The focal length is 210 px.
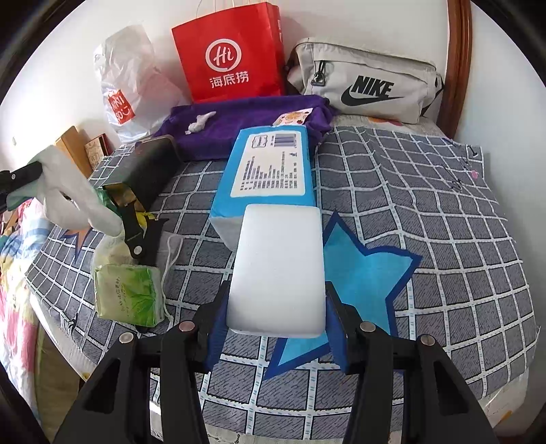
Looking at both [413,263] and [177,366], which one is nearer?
[177,366]

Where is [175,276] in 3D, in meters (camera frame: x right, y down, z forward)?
(-0.105, 0.045, 0.196)

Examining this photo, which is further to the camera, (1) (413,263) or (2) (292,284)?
(1) (413,263)

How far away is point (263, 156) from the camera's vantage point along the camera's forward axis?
0.674 ft

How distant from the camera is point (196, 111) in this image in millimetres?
429

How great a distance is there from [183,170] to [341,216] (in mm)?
257

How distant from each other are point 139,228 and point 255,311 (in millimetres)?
197

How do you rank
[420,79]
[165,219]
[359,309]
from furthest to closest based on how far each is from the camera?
[420,79], [165,219], [359,309]

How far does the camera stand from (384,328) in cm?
14.2

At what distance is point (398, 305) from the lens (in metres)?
0.15

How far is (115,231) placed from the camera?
0.19m

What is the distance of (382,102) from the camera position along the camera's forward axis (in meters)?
0.35

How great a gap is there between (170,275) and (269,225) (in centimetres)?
13.7

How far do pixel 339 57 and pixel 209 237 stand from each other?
1.391 feet

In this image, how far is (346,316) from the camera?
84 mm

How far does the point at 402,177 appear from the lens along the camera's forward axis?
0.815 feet

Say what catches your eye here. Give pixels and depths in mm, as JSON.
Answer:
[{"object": "black clip", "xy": [140, 232], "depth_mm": 208}, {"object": "white sponge block", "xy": [278, 270], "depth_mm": 109}, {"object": "grey Nike bag", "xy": [365, 85], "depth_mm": 328}, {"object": "green tissue pack", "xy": [128, 294], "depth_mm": 152}, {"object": "blue tissue pack", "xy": [270, 171], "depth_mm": 189}, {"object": "dark box", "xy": [147, 171], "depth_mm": 247}]

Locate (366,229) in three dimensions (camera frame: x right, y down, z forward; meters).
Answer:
(0.092, -0.003, 0.205)
